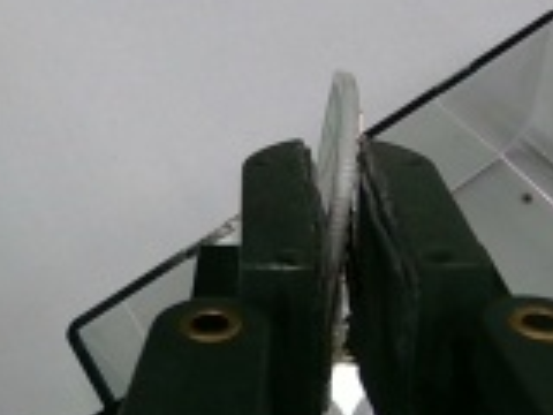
What's farther from the viewpoint: the point at (129, 306) or the box wall seen at (509, 60)?
the box wall seen at (509, 60)
What distance is the point at (461, 57) from the camera at (cm)?
21.7 cm
If I'm looking through this camera, how far away is the point at (381, 195) (cm)?
9.0 cm
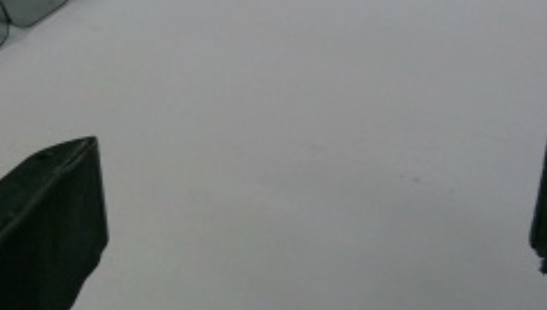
What's farther from the viewpoint: the point at (133, 19) or the point at (147, 283)?
the point at (133, 19)
What distance is the point at (160, 14) from the camera at (cm)?
33.1 cm
If I'm looking through this camera, how far away is the point at (17, 74) (cm)?
29.2 cm
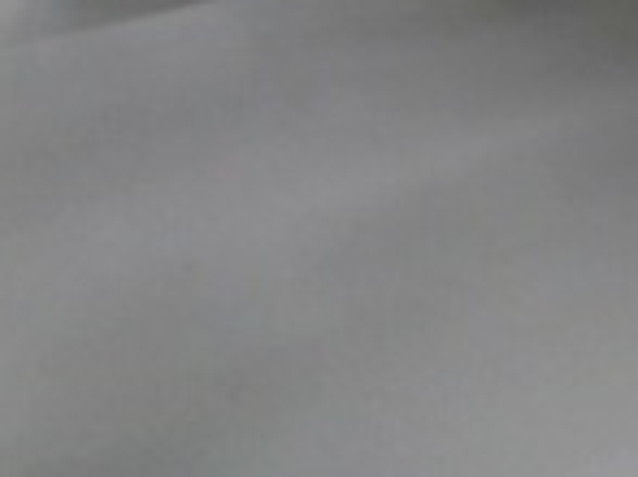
What distance is the point at (518, 23) from the camera at (cm)?
21.2 cm
If I'm looking through this camera, how far away is the point at (353, 383) (cm)?
15.8 cm
